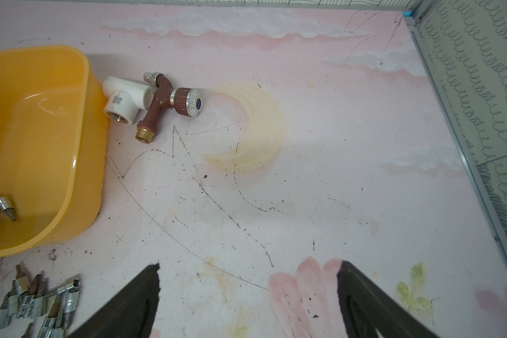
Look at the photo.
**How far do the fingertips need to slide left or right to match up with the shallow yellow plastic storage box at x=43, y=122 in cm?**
30.8 left

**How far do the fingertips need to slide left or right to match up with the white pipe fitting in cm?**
16.9 left

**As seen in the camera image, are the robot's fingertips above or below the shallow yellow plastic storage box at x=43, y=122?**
below

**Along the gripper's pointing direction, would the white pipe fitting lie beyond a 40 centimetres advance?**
no

